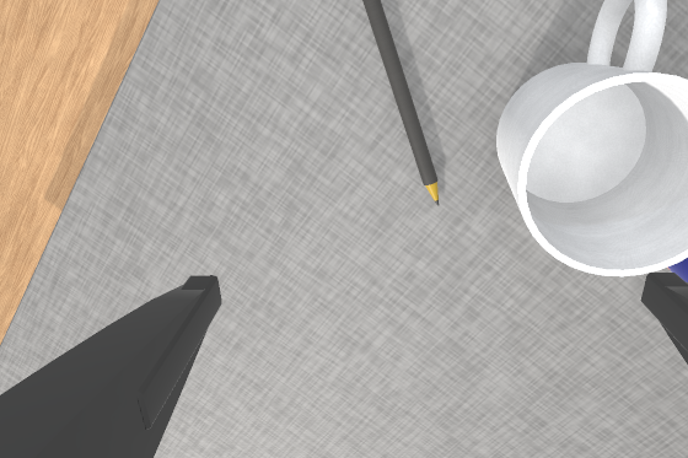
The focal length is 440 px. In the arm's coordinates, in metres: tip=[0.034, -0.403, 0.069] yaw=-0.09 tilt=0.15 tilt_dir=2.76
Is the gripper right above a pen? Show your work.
Pen: at (393, 68)
Spot straight below the gripper: (441, 138)
Offset right in the image ~ -0.026 m
Offset up in the image ~ 0.039 m
Image right, in the arm's axes = (cos(yaw), sin(yaw)) = (cos(-0.09), sin(-0.09)) = (0.996, -0.090)
Image up, in the arm's axes = (-sin(yaw), cos(yaw)) = (0.090, 0.996)
Move = offset right * image right + offset up * image up = -0.026 * (0.996, -0.090) + 0.039 * (0.090, 0.996) = (-0.022, 0.041) m
Target = tip + move = (0.034, -0.403) + (-0.022, 0.041) = (0.012, -0.362) m
Length of the move = sqrt((-0.022)**2 + 0.041**2) = 0.047 m
Lined up (within 0.02 m)? 0.047 >= 0.02, so no
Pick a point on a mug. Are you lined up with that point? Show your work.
Mug: at (622, 150)
Spot straight below the gripper: (441, 138)
Offset right in the image ~ 0.095 m
Offset up in the image ~ -0.004 m
Image right, in the arm's axes = (cos(yaw), sin(yaw)) = (cos(-0.09), sin(-0.09)) = (0.996, -0.090)
Image up, in the arm's axes = (-sin(yaw), cos(yaw)) = (0.090, 0.996)
Move = offset right * image right + offset up * image up = 0.095 * (0.996, -0.090) + (-0.004) * (0.090, 0.996) = (0.094, -0.013) m
Target = tip + move = (0.034, -0.403) + (0.094, -0.013) = (0.128, -0.416) m
Length of the move = sqrt(0.094**2 + (-0.013)**2) = 0.095 m
Lined up (within 0.02 m)? 0.095 >= 0.02, so no
